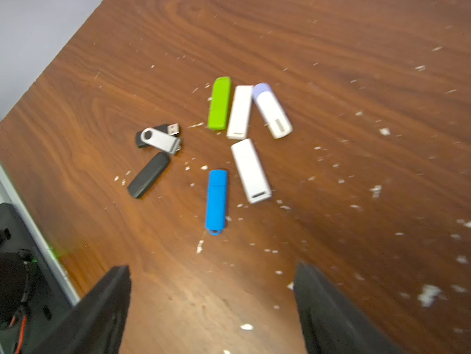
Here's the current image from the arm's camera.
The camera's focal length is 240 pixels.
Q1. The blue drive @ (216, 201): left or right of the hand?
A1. right

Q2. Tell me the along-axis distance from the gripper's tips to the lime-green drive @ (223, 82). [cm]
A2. 20.8 centimeters

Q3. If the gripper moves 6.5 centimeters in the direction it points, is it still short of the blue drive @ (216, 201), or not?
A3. yes

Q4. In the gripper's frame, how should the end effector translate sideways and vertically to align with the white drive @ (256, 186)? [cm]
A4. right: 4.7 centimeters, then down: 4.0 centimeters

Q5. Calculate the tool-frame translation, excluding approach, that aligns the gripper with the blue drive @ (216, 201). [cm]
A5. right: 1.1 centimeters, then down: 5.5 centimeters

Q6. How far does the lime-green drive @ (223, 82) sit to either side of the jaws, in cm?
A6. right: 2.1 centimeters

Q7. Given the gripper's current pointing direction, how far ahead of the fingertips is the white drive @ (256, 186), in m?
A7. 0.115 meters

